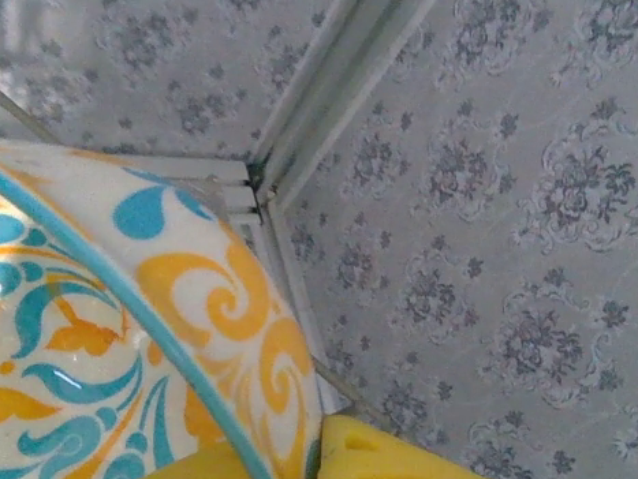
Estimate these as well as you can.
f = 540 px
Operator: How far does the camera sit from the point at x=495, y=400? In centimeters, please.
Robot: The point at x=495, y=400 sits about 31.5 cm away.
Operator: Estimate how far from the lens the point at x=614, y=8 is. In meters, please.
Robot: It's 0.251 m away.
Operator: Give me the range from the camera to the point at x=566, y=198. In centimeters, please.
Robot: 27.5 cm from the camera.
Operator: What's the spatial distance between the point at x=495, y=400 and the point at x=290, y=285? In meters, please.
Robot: Close to 0.215 m.
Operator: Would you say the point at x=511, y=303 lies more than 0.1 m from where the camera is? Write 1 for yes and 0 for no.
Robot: 1
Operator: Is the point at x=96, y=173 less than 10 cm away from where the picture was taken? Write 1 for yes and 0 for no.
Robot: 1
